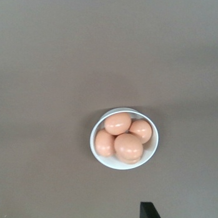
Estimate the true distance between the spot at pixel <183, 189> and the spot at pixel <179, 0>. Use centimetres. No need to be exact.
Around 37 cm.

What's the camera's distance to the egg near <128, 147> in centimetres? No need to be exact.
About 39 cm.

distance the egg near <128, 147> and the spot at pixel <141, 211>
Use centimetres. No need to be exact.
Straight line: 26 cm.

does the camera sit more than 20 cm from the spot at pixel <214, 67>
Write 1 for yes and 0 for no.
1

What depth does the camera see the spot at pixel <179, 0> at in centimetres? No need to be exact.
The depth is 39 cm.

